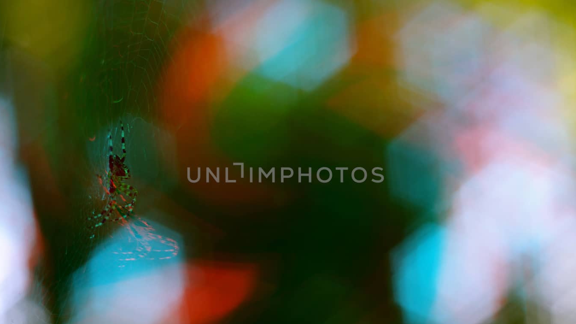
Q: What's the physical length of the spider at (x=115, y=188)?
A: approximately 3.3 cm
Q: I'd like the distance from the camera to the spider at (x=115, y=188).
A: approximately 15.0 cm
